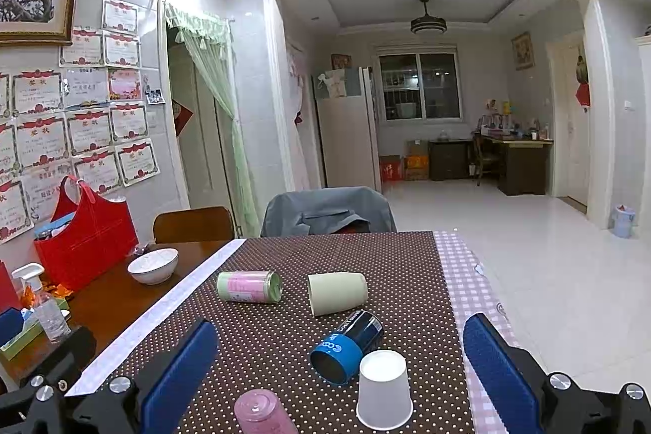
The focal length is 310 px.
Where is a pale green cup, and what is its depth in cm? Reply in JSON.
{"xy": [337, 292], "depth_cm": 54.9}
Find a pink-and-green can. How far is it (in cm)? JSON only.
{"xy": [250, 286], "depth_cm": 60.6}
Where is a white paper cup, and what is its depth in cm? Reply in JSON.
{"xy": [384, 397], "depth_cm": 30.9}
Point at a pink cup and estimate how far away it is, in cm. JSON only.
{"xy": [266, 422], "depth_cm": 28.3}
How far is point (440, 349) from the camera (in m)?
0.44
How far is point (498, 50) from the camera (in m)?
4.00
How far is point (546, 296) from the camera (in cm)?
157.5
